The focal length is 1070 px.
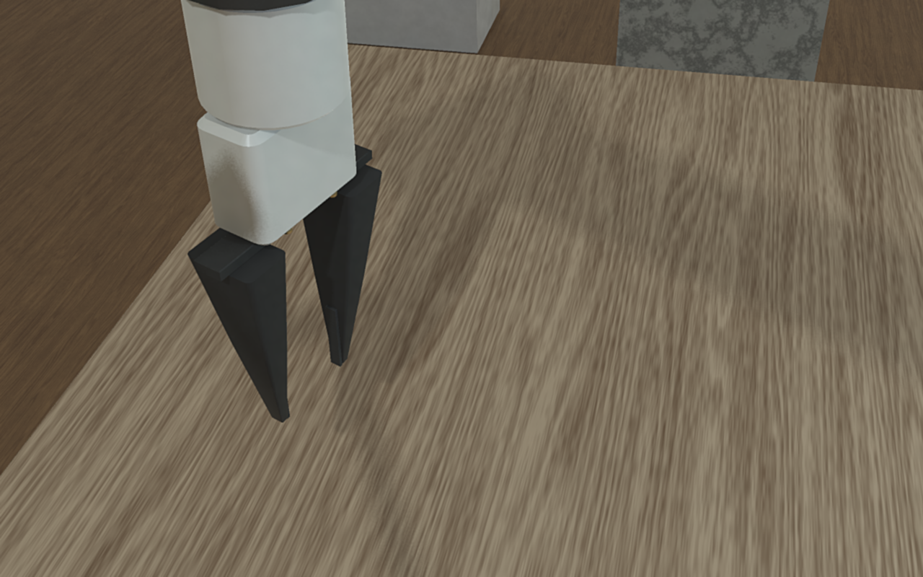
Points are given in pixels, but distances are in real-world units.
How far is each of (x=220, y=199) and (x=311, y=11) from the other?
0.334 feet

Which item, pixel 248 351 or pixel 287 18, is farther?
pixel 248 351

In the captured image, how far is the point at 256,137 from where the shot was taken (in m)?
0.449

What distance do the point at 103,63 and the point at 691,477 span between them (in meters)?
2.497

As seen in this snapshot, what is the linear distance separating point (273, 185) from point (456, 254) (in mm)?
401

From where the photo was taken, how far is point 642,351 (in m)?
0.763

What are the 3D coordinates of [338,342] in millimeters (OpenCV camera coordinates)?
(-69, 30, 599)

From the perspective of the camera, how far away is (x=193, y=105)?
102.61 inches

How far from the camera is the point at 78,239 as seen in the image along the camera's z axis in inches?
85.45

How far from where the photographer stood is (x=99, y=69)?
277.7cm

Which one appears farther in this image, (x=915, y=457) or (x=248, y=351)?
(x=915, y=457)

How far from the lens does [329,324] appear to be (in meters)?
0.593

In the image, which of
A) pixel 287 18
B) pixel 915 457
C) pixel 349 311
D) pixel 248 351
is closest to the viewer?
pixel 287 18

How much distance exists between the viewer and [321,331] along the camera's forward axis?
79.0 cm

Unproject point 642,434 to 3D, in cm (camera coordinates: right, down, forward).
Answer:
(11.7, 9.5, 69.9)

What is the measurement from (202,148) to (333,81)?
66 mm

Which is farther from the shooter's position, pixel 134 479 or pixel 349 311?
pixel 134 479

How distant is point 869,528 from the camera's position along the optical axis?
63.3cm

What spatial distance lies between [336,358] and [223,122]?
7.53 inches

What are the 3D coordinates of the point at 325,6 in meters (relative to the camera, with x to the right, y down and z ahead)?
(-0.054, -0.112, 0.426)

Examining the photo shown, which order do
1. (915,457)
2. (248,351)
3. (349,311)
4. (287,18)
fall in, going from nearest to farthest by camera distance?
(287,18), (248,351), (349,311), (915,457)

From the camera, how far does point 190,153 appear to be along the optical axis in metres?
2.425
